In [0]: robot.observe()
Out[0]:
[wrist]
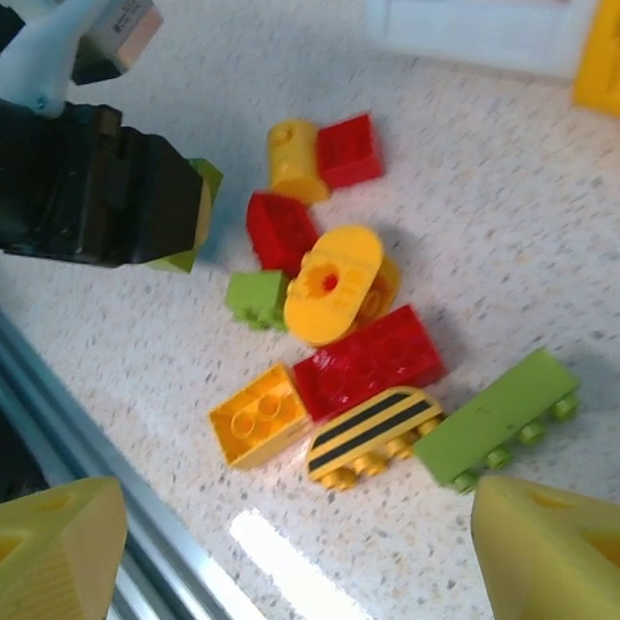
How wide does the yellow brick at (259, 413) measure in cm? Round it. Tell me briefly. The yellow brick at (259, 413) is approximately 5 cm in width.
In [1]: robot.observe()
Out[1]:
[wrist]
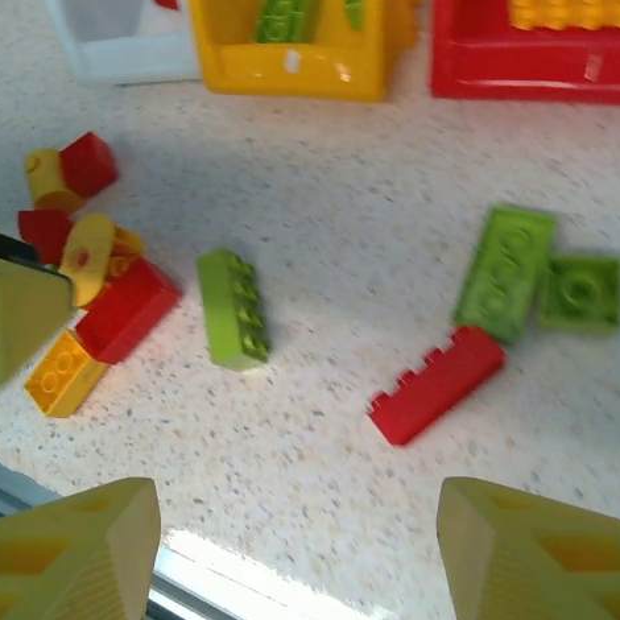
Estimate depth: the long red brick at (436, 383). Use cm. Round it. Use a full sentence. The photo places the long red brick at (436, 383) at a depth of 23 cm.
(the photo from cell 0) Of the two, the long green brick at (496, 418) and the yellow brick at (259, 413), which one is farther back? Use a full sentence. As for the long green brick at (496, 418) and the yellow brick at (259, 413), the farther away is the yellow brick.
